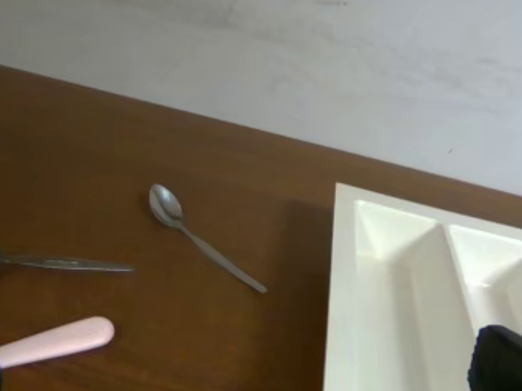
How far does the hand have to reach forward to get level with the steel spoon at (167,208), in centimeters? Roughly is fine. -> The steel spoon at (167,208) is 31 cm ahead.
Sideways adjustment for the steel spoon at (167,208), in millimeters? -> Just about 63 mm to the left.
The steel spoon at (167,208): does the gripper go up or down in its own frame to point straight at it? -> The gripper should go down.
